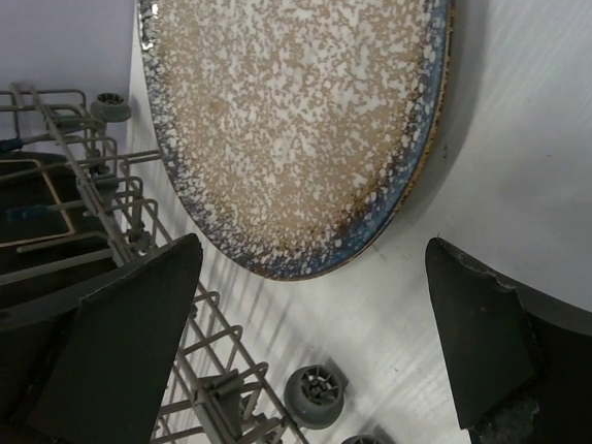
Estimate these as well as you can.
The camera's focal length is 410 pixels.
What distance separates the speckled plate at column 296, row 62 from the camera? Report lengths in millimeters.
210 millimeters
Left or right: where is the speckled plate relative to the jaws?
left
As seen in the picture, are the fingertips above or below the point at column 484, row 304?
above
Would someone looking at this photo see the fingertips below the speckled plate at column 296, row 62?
yes
